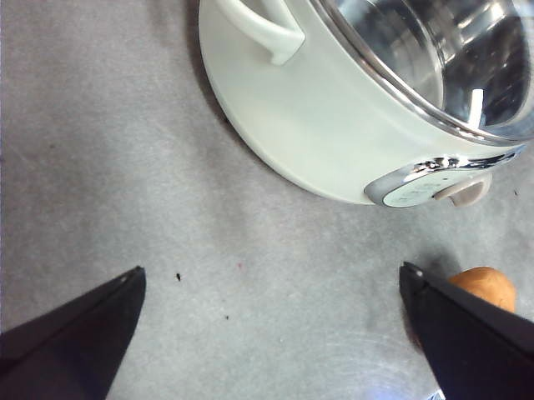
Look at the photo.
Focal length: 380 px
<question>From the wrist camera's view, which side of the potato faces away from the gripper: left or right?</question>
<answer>right</answer>
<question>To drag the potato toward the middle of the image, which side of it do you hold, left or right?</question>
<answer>left</answer>
